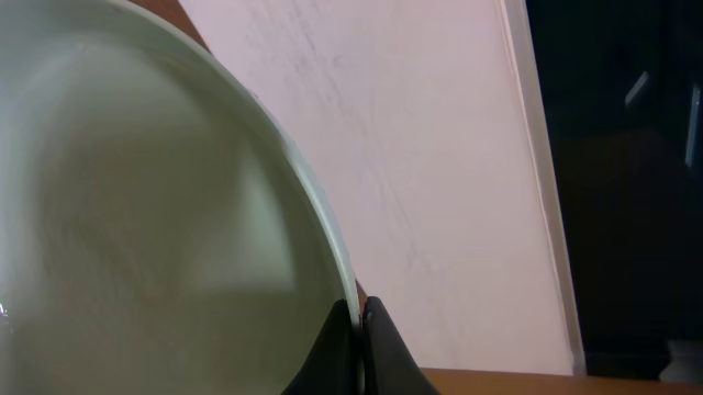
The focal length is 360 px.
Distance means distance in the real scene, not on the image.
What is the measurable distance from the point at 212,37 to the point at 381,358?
0.491 meters

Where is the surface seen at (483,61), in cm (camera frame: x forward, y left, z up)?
(40.0, -15.3, 15.1)

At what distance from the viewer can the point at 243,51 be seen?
0.458 m

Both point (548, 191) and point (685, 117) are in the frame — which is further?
point (548, 191)

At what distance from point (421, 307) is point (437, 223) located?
241 mm

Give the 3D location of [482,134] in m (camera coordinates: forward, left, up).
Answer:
(0.455, -0.172, 0.079)

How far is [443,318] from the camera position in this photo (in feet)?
2.399

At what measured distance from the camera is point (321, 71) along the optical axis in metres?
0.452

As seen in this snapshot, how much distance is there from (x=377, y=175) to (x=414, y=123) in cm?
10.2

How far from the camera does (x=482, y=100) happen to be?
1.402 ft

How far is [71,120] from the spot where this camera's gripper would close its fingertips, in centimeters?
12.0

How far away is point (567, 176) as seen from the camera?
0.477 metres

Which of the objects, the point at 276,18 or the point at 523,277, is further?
the point at 523,277

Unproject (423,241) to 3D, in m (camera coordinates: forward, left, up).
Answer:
(0.602, -0.127, -0.077)

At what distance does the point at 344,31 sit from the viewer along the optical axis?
414mm

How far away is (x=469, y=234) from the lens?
0.568m

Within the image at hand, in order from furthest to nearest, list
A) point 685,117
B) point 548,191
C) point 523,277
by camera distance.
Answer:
point 523,277 > point 548,191 > point 685,117

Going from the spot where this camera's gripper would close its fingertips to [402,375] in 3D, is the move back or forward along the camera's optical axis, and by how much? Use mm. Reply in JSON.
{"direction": "back", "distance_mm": 37}

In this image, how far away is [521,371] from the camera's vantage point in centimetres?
79.1

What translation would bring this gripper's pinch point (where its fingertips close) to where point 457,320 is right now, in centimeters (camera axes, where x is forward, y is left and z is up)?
(63.1, -22.3, -22.0)

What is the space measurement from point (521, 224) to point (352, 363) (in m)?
0.527

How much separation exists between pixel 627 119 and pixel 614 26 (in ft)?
0.366

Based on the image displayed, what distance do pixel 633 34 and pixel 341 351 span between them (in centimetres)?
45.6

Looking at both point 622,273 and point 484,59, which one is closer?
point 484,59

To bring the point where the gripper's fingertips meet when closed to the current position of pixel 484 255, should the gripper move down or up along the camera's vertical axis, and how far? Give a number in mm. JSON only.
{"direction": "down", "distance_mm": 63}

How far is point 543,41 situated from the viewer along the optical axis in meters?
0.384

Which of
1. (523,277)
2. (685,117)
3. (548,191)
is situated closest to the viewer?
(685,117)
